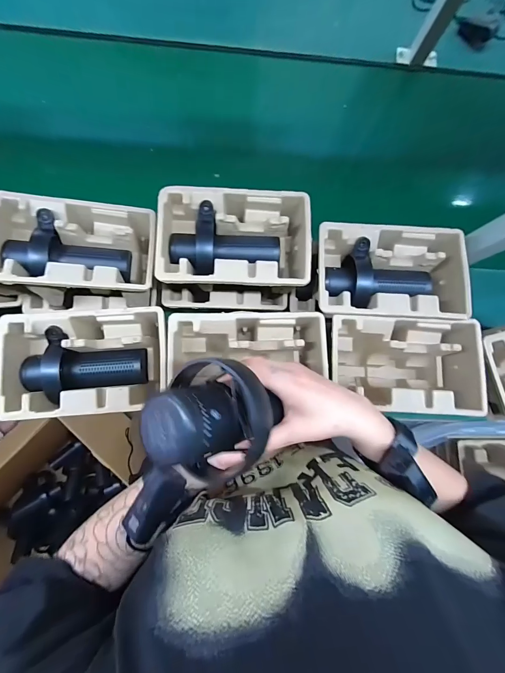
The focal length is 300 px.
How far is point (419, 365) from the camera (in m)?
0.428
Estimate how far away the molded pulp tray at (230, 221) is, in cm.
48.2
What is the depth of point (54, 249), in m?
0.424
